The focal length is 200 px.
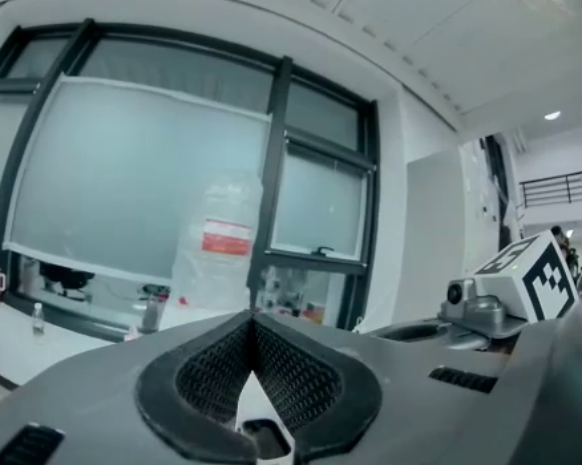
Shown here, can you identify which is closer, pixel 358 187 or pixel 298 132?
pixel 298 132

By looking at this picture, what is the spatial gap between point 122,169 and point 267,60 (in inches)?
51.37

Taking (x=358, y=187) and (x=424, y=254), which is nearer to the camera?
(x=424, y=254)

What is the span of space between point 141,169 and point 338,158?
1301 millimetres

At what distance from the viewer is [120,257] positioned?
0.872m

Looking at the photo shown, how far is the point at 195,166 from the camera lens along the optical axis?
1.050m

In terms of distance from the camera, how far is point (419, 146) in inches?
56.73

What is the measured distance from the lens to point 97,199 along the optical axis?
0.795 m

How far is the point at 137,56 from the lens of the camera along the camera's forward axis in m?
0.842

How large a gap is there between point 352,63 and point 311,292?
5.900 feet

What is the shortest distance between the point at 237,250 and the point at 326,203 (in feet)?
3.147

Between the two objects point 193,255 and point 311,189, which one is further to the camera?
point 311,189

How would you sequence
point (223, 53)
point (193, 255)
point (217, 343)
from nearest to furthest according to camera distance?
point (217, 343)
point (193, 255)
point (223, 53)

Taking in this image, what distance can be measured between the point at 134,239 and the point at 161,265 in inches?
8.37

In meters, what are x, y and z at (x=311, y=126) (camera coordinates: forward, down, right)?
(1.450, -0.808, 0.183)

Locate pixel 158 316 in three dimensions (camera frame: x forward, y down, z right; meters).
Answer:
(1.047, 0.558, -0.801)

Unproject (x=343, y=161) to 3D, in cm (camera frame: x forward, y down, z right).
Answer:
(143.2, -51.0, 39.5)

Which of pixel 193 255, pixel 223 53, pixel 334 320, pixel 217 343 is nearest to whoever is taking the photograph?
pixel 217 343

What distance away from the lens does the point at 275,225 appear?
1.254 meters

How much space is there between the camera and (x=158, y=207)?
964 millimetres

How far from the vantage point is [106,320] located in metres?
0.870

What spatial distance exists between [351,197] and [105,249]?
169.2 centimetres

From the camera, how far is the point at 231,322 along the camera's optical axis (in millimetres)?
94
